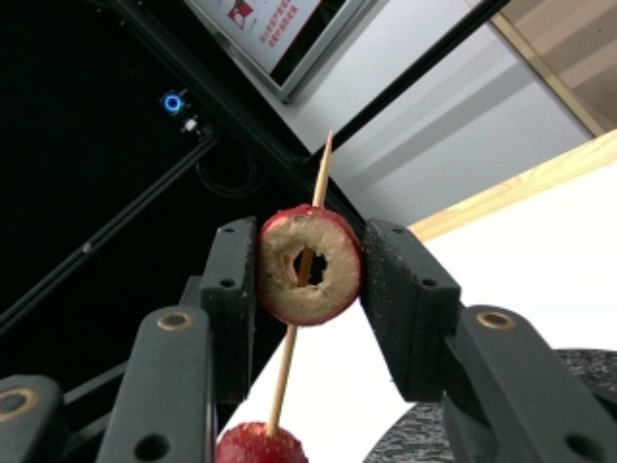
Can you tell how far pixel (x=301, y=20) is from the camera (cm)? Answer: 152.7 cm
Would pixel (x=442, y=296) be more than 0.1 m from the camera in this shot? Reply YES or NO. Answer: NO
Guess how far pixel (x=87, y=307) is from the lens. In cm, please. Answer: 114.2 cm
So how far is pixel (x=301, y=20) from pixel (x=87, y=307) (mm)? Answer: 1220 mm
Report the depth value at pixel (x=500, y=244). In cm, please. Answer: 36.6 cm
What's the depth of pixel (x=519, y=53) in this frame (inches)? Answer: 54.6 in
